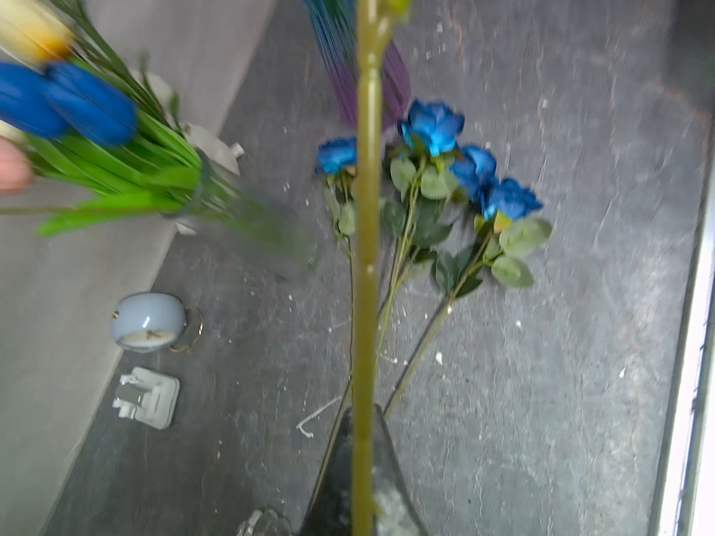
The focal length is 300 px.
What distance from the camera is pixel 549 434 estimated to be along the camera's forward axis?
0.944ft

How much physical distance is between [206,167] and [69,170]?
91 mm

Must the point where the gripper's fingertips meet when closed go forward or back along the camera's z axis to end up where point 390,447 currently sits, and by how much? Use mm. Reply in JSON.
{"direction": "back", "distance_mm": 20}

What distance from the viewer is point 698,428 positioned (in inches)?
9.90

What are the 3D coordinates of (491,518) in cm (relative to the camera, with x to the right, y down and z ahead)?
(12.7, 22.1, 29.0)

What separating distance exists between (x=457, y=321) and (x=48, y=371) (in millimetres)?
622

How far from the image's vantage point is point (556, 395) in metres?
0.292

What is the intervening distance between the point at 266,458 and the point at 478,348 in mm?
293

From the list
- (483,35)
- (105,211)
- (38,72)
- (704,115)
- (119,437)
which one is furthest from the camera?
(119,437)

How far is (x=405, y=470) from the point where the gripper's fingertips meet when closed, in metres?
0.280

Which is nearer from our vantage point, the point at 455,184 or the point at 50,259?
the point at 455,184

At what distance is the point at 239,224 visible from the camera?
310mm

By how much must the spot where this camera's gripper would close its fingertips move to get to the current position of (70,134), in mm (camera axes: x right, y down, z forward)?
(-186, -128, 96)

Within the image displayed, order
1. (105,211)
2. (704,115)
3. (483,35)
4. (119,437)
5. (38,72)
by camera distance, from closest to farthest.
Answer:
(38,72) < (105,211) < (704,115) < (483,35) < (119,437)

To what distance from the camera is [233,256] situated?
495 millimetres

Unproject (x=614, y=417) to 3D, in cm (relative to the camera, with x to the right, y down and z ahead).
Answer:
(23.4, 12.7, 27.3)

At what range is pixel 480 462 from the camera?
0.303 meters

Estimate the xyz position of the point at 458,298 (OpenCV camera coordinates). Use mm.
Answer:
(114, 31, 336)

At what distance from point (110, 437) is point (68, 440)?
0.321 ft

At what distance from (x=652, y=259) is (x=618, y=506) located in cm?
21.2

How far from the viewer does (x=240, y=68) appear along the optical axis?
638 millimetres

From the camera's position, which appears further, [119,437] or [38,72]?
[119,437]

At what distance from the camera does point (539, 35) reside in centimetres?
38.6

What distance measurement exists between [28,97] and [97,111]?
0.117 feet

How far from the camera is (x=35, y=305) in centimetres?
45.2

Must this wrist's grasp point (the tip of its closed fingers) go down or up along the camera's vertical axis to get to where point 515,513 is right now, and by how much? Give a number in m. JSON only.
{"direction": "down", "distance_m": 0.166}

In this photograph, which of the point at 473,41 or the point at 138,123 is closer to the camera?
the point at 138,123
